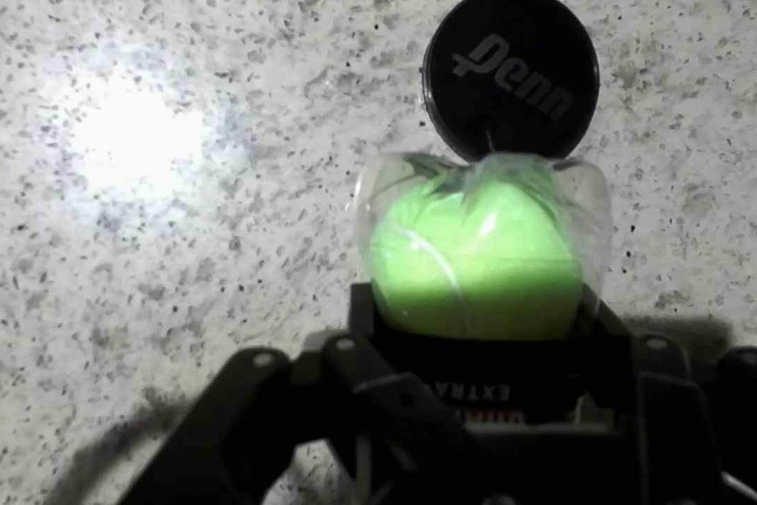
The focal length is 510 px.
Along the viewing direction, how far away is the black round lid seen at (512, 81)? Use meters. ~0.218 m.
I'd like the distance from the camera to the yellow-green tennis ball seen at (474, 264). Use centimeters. ~14.5 cm.
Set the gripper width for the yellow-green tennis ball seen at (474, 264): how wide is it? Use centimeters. ~6.1 cm.
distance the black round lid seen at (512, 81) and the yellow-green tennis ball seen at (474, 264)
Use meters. ~0.109 m.
